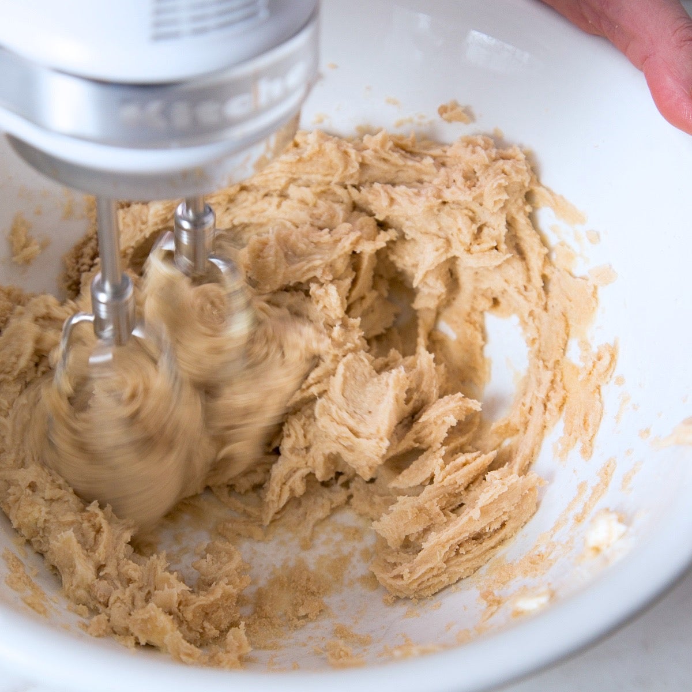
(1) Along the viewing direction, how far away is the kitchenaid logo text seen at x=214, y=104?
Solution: It's roughly 30.9 cm from the lens.
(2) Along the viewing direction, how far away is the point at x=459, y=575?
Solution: It's roughly 47.7 cm from the lens.
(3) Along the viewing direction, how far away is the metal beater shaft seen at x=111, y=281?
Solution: It's roughly 41.7 cm from the lens.
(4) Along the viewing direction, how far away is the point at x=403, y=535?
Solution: It's roughly 50.4 cm from the lens.
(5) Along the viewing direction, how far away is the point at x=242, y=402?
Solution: It's roughly 53.2 cm from the lens.
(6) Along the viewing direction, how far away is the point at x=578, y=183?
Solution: It's roughly 54.2 cm from the lens.
